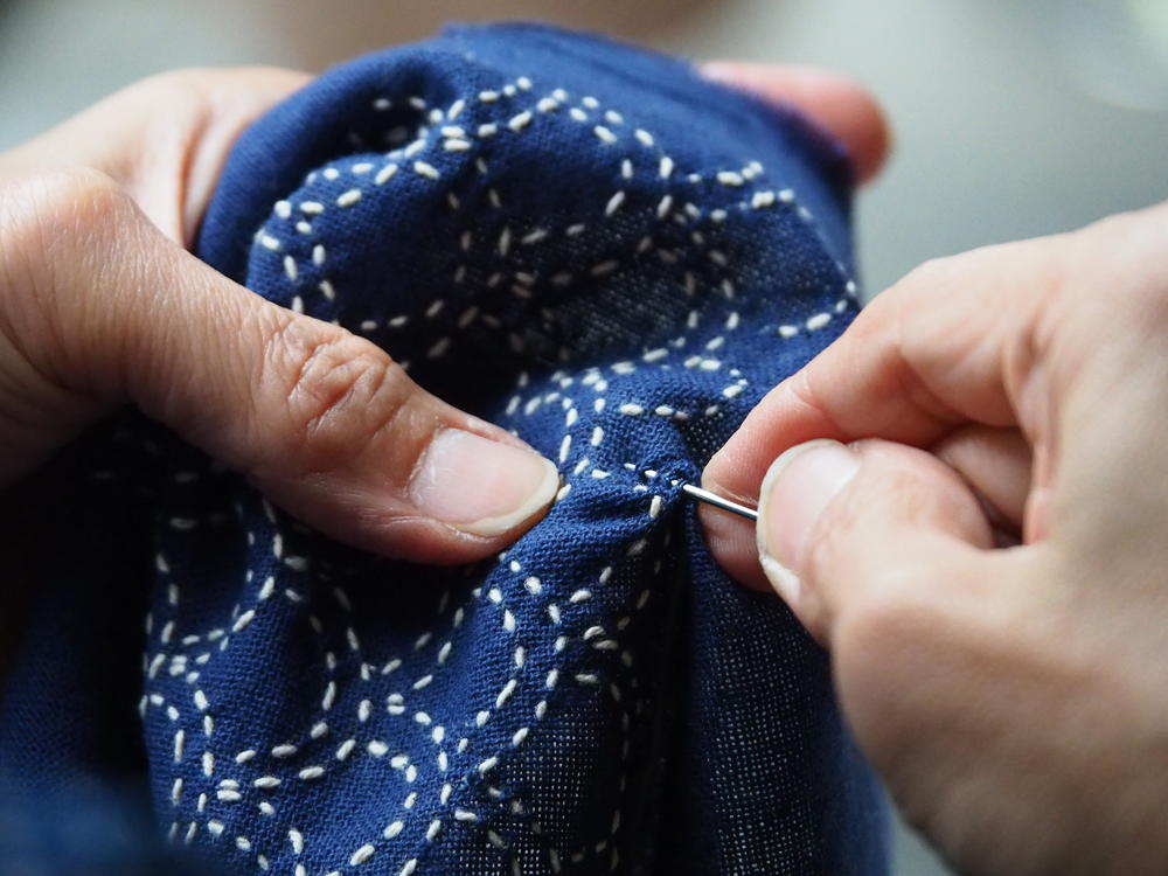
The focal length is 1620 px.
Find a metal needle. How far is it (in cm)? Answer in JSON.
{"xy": [718, 501], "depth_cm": 21.8}
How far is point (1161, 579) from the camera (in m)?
0.173
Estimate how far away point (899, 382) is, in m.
0.204
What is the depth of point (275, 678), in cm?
22.5
